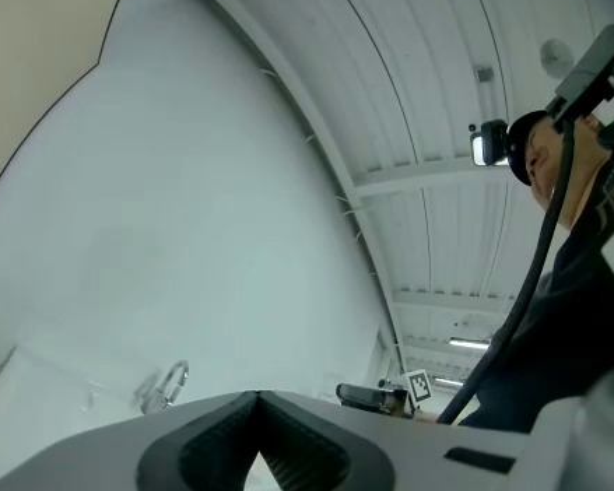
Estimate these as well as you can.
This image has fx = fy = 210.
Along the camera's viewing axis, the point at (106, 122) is 55 cm out.
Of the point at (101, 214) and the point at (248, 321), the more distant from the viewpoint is the point at (248, 321).
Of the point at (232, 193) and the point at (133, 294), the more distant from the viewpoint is the point at (232, 193).
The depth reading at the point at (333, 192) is 208 cm.
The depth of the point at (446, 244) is 227 cm.
